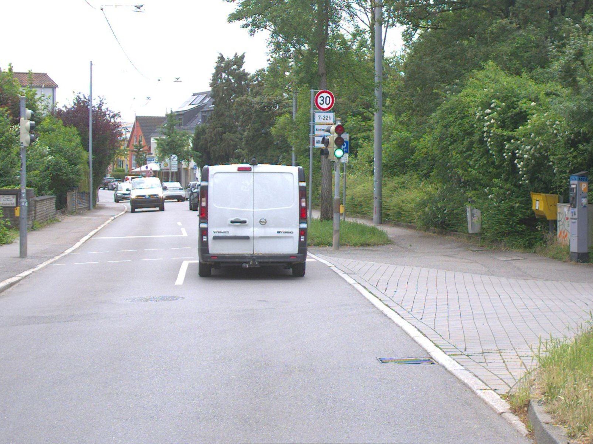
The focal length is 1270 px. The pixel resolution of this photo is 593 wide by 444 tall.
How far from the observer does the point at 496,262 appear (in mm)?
26849

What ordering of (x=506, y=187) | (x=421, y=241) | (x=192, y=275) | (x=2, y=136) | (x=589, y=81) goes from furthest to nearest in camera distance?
(x=2, y=136) > (x=421, y=241) > (x=506, y=187) > (x=589, y=81) > (x=192, y=275)

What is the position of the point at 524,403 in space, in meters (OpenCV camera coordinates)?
(1.59, 1.26, 8.84)

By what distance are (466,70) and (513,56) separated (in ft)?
10.2

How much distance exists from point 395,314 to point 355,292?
3255 mm

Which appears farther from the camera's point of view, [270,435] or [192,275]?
[192,275]

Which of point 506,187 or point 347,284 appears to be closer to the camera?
point 347,284

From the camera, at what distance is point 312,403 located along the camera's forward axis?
371 inches

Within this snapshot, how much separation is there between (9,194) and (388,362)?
97.1 feet

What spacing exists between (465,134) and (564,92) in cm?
416

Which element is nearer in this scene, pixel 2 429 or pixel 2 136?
pixel 2 429

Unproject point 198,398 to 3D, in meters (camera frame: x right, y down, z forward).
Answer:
(-0.74, 1.32, 9.59)

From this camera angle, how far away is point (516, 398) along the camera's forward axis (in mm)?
9507

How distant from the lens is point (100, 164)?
6707 centimetres

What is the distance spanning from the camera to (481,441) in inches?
312

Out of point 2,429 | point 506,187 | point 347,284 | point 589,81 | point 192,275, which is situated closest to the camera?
point 2,429

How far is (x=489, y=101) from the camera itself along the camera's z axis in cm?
2960

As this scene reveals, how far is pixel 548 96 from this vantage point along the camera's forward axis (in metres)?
29.2

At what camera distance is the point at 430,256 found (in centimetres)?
2844

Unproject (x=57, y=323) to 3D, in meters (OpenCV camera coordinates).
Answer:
(-2.88, 1.22, 15.36)

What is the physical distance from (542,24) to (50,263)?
17.5 meters

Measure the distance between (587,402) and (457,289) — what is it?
12.1 m

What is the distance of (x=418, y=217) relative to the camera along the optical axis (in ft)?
137
